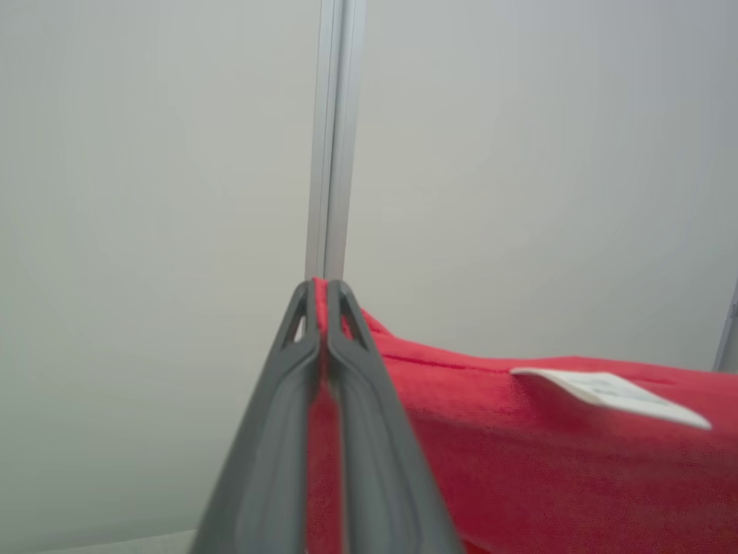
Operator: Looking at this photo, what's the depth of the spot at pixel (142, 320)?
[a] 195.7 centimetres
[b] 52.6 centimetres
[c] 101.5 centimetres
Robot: b
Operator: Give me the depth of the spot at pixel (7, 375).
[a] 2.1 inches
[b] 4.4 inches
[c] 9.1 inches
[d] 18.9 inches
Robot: d
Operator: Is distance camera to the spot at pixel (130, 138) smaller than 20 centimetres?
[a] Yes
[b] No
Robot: b
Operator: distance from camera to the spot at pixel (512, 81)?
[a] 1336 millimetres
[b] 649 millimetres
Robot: b
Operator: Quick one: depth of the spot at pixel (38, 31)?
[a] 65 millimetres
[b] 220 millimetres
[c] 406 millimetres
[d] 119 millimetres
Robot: c
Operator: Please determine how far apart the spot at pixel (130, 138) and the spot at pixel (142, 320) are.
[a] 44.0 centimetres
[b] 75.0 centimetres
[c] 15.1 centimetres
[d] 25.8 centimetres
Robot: d
